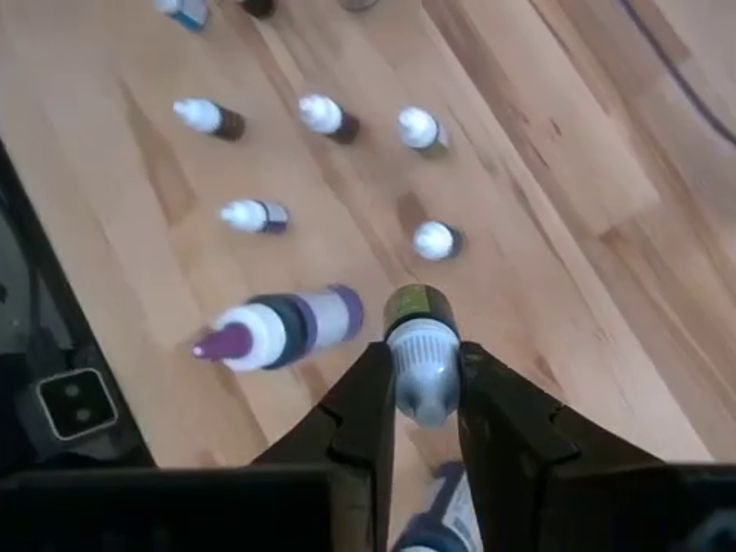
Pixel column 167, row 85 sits 13.0 in from the camera.
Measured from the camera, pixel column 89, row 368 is 13.7 in away.
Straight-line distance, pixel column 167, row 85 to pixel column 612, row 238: 11.4 in.
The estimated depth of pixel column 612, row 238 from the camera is 9.5 in.
